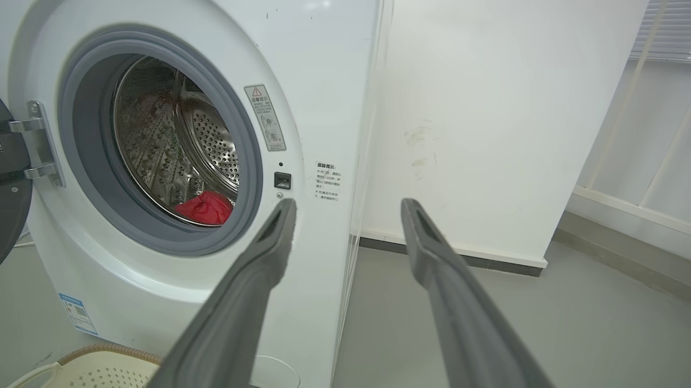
- what is distance of the point at (83,297) to the camera
- 20 inches.
- Estimate the real-world distance between the point at (320,133) and the point at (577,204).
- 63 inches.
- The point at (124,35) is less than 6 inches from camera, true? Reply YES or NO.
- NO.
- What's the depth to the point at (588,373)?
- 25 inches.
- From the camera's point of view, is the point at (320,133) or the point at (577,204) farther away?
- The point at (577,204).
- Please determine how far apart the point at (632,367) and the point at (83,297) are.
- 52 inches.
